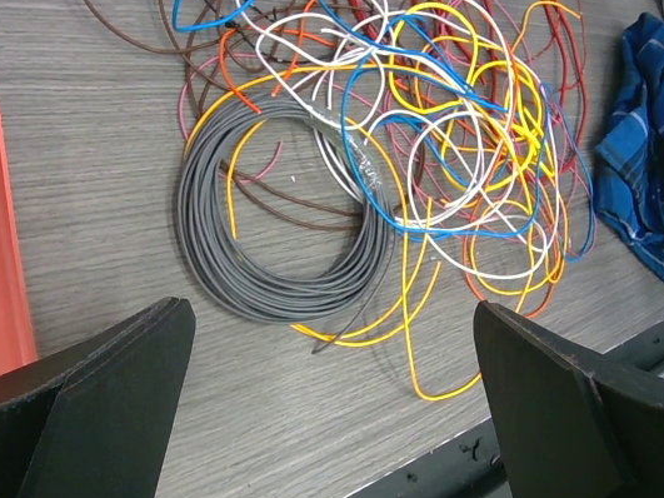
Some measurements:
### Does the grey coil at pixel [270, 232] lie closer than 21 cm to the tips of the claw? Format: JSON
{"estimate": true}

